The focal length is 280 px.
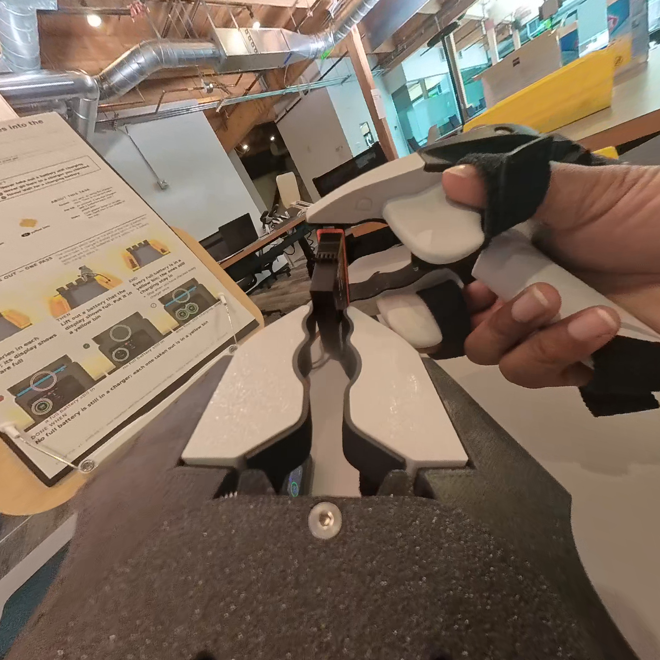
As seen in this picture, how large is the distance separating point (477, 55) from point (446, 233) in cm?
725.4

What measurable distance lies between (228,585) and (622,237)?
6.25 inches

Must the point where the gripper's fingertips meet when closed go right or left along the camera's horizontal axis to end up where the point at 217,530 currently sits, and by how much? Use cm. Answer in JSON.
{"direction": "left", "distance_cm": 1.8}

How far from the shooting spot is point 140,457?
6.2cm

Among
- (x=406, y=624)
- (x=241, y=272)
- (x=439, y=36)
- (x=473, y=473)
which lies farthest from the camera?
(x=439, y=36)

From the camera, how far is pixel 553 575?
47 millimetres

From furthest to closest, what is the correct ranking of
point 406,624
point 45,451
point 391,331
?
point 45,451, point 391,331, point 406,624

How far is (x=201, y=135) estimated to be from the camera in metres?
4.528

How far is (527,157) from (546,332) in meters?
0.068

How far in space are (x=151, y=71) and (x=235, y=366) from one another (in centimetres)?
422.5

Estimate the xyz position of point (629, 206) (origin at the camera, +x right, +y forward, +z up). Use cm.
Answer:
(10.9, 10.1, 4.5)

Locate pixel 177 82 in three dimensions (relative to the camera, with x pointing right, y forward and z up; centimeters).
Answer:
(-209.4, 379.5, 339.4)

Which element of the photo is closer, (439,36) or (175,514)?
(175,514)

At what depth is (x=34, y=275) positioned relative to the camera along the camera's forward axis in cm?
33.7

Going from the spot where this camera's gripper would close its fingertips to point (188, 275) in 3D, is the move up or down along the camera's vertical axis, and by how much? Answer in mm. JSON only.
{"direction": "up", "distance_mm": 70}

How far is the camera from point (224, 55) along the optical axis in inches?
124.80

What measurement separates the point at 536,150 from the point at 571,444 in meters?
0.206

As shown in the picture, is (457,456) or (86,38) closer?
(457,456)

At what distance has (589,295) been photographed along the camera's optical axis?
0.111 metres

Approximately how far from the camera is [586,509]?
0.169 metres

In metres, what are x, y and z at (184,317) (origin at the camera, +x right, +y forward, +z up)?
(-0.204, 0.387, 0.017)

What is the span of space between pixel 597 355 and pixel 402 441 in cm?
9.7

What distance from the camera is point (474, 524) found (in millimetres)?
49

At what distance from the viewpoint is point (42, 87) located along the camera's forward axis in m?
2.143

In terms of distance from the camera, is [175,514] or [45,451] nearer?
[175,514]

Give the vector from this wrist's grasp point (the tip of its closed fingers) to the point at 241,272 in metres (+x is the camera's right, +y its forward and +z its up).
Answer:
(-0.599, 1.726, 0.382)

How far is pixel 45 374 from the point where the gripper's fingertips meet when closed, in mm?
366
